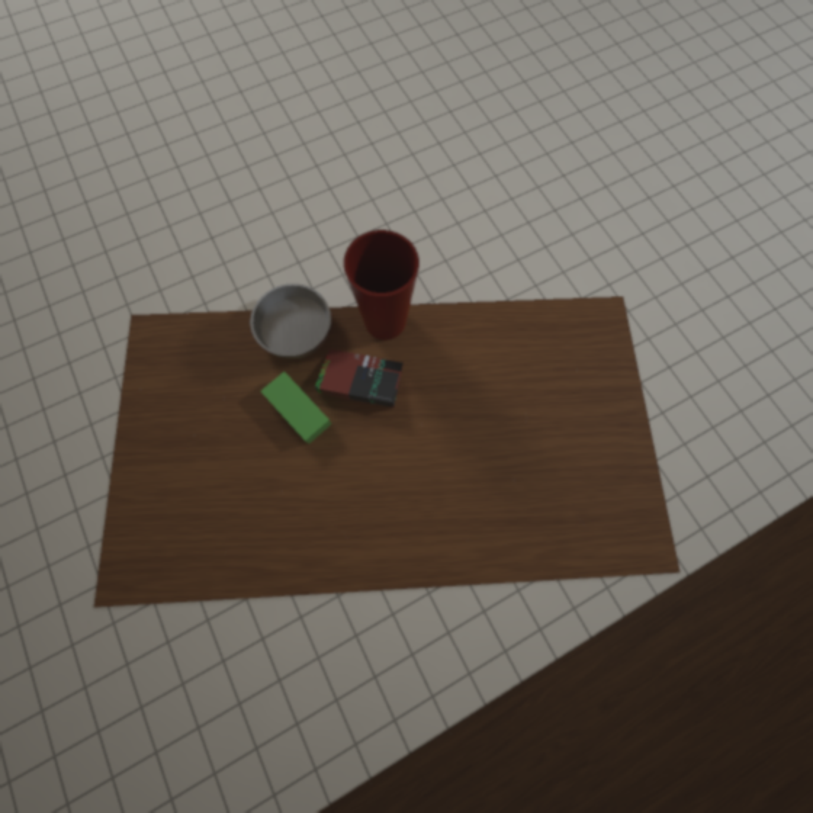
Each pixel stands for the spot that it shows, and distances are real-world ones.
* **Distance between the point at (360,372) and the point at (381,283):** 3.8 inches
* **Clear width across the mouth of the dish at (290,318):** 3.2 inches
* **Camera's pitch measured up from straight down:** 15 deg
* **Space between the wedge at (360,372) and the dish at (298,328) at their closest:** 0.4 inches
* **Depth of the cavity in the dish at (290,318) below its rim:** 0.7 inches
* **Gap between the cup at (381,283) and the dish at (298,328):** 1.3 inches
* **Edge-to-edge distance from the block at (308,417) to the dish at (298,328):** 0.6 inches
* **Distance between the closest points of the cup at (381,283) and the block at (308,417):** 3.8 inches
